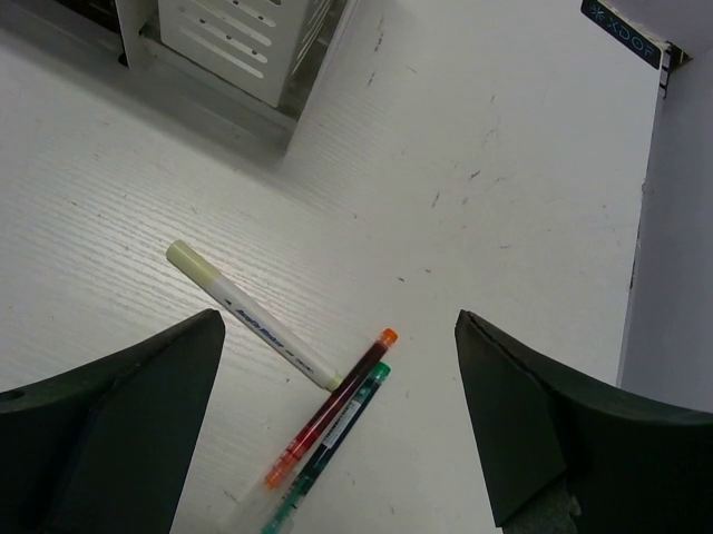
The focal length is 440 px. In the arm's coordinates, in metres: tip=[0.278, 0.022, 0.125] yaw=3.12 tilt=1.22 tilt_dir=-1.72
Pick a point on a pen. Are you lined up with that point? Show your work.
Pen: at (192, 264)
Spot straight below the gripper: (280, 358)
Gap right in the image: about -0.054 m
Gap up in the image: about 0.050 m
Image right, in the arm's axes = (cos(yaw), sin(yaw)) = (cos(3.12), sin(3.12)) = (-1.000, 0.022)
Image up, in the arm's axes = (-sin(yaw), cos(yaw)) = (-0.022, -1.000)
Move = gap right * image right + gap up * image up = -0.054 * (-1.000, 0.022) + 0.050 * (-0.022, -1.000) = (0.053, -0.051) m
New position = tip + move = (0.278, 0.022) + (0.053, -0.051) = (0.331, -0.029) m
Distance to move = sqrt(0.053^2 + (-0.051)^2) = 0.074 m
Lined up (within 0.02 m)? 0.074 >= 0.02, so no
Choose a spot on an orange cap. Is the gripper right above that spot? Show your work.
Orange cap: at (390, 336)
Spot straight below the gripper: (280, 358)
Gap right in the image: about 0.066 m
Gap up in the image: about 0.016 m
Image right, in the arm's axes = (cos(yaw), sin(yaw)) = (cos(3.12), sin(3.12)) = (-1.000, 0.022)
Image up, in the arm's axes = (-sin(yaw), cos(yaw)) = (-0.022, -1.000)
Move = gap right * image right + gap up * image up = 0.066 * (-1.000, 0.022) + 0.016 * (-0.022, -1.000) = (-0.066, -0.015) m
New position = tip + move = (0.278, 0.022) + (-0.066, -0.015) = (0.212, 0.007) m
Distance to move = sqrt((-0.066)^2 + (-0.015)^2) = 0.068 m
Lined up (within 0.02 m)? 0.068 >= 0.02, so no
